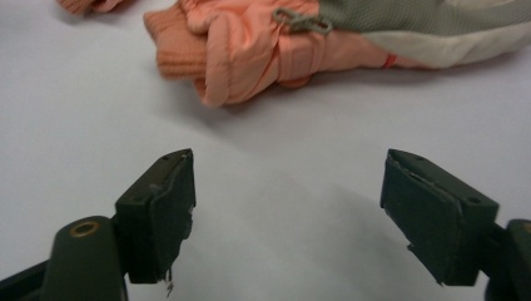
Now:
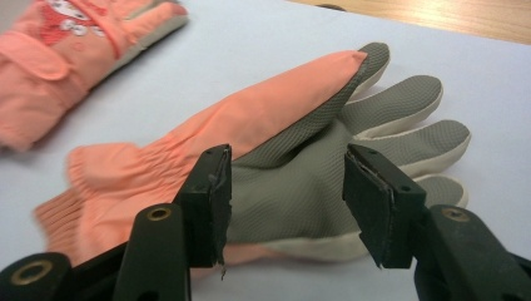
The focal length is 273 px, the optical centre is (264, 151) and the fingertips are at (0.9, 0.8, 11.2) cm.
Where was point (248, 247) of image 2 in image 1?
[349, 35]
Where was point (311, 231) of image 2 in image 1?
[416, 22]
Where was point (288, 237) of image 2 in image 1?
[396, 29]
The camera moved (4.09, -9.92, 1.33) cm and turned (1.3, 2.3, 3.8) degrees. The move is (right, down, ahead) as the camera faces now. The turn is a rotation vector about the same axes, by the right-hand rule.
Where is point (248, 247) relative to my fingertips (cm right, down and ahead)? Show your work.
In image 1: (349, 35)
Lens distortion: small
With the camera's turn undone = (349, 35) rotated by (-1.3, -2.3, -3.8) degrees = (329, 39)
Shift in y = 39 − 247 = -208 px
Pixels from centre = 39 − 151 = -112 px
Depth = (focal length × move down − pixels from centre × move ahead) ÷ shift = (273 × (-9.92) − (-112) × 1.33) ÷ (-208) = (-2708.16 − (-148.96)) ÷ (-208) = -2559.2 ÷ (-208) = 12.3 cm
Right of the camera = (x − centre x) × depth ÷ focal length = (248 − 264) × 12.3 ÷ 273 = -0.7 cm
Down from the camera = (y − centre y) × depth ÷ focal length = (247 − 151) × 12.3 ÷ 273 = 4.3 cm
From the fingertips = (right, down, depth) − fingertips = (-0.7, 4.3, 12.3) − (0.9, 0.8, 11.2) = (-1.6, 3.5, 1.1) cm
Between the fingers? no
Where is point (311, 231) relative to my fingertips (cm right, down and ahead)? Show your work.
In image 1: (416, 22)
Lens distortion: small
With the camera's turn undone = (416, 22) rotated by (-1.3, -2.3, -3.8) degrees = (392, 23)
Shift in y = 23 − 231 = -208 px
Pixels from centre = 23 − 151 = -128 px
Depth = (focal length × move down − pixels from centre × move ahead) ÷ shift = (273 × (-9.92) − (-128) × 1.33) ÷ (-208) = (-2708.16 − (-170.24)) ÷ (-208) = -2537.92 ÷ (-208) = 12.2 cm
Right of the camera = (x − centre x) × depth ÷ focal length = (311 − 264) × 12.2 ÷ 273 = 2.1 cm
Down from the camera = (y − centre y) × depth ÷ focal length = (231 − 151) × 12.2 ÷ 273 = 3.6 cm
From the fingertips = (right, down, depth) − fingertips = (2.1, 3.6, 12.2) − (0.9, 0.8, 11.2) = (1.2, 2.8, 1.0) cm
Between the fingers? no
